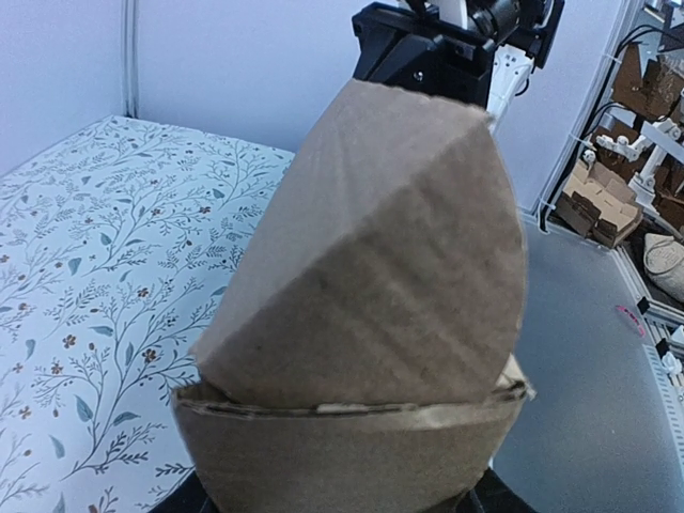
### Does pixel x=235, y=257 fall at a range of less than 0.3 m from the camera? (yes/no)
no

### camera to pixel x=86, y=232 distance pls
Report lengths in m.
around 0.429 m

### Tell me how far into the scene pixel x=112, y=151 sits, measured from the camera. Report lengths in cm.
around 61.0 cm

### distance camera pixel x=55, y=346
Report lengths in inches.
around 11.5 in

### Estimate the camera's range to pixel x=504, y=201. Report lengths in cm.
around 4.4 cm

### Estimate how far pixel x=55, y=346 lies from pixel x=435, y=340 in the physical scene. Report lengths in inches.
around 16.0 in

